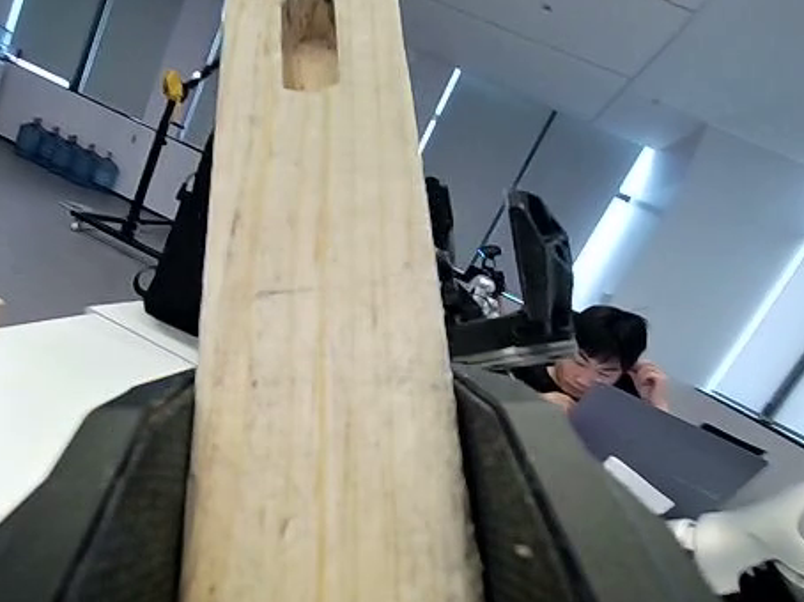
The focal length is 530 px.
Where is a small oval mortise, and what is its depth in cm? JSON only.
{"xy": [310, 38], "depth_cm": 11.4}
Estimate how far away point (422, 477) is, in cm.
7.6
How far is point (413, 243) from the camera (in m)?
0.093
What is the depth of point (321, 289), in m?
0.089
